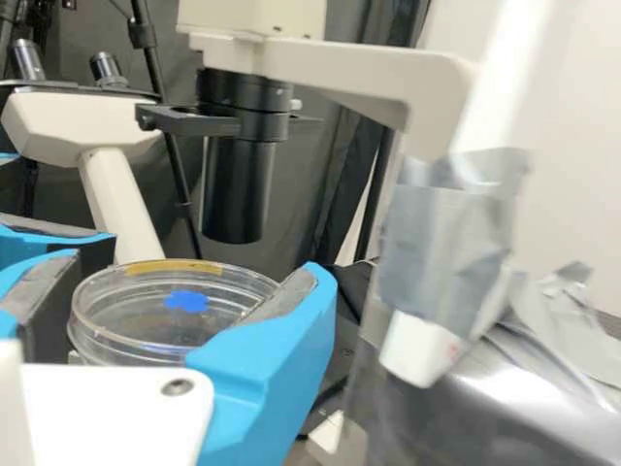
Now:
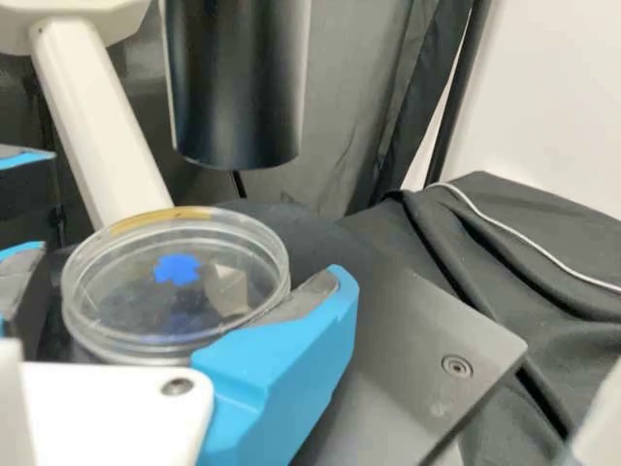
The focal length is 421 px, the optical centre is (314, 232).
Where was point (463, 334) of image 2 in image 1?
[355, 340]
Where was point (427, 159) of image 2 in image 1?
[354, 242]
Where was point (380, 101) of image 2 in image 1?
[316, 194]
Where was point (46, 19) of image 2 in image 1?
[95, 149]
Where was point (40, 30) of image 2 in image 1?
[91, 155]
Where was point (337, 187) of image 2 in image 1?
[279, 264]
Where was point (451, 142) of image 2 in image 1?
[373, 228]
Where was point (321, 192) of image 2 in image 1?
[266, 268]
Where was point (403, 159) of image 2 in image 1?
[335, 241]
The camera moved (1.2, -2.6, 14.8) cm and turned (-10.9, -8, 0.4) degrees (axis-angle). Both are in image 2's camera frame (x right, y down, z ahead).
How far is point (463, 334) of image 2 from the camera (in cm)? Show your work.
Same point in image 1: (355, 340)
Lens distortion: small
With the camera's turn undone = (355, 340) rotated by (10.9, 8, -0.4) degrees = (414, 259)
Parallax in y = 259 − 334 = -75 px
Pixels from centre = 259 − 232 = 27 px
Depth = (focal length × move down − pixels from centre × move ahead) / parallax = (421 × (-2.6) − 27 × 14.8) / (-75) = (-1094.6 − 399.6) / (-75) = -1494.2 / (-75) = 19.9 cm
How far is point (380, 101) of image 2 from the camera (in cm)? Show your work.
Same point in image 1: (316, 194)
Lens distortion: small
With the camera's turn undone = (316, 194) rotated by (10.9, 8, -0.4) degrees = (376, 110)
Parallax in y = 110 − 101 = 9 px, too small to triangulate
Depth by eye ≈ 92.0 cm
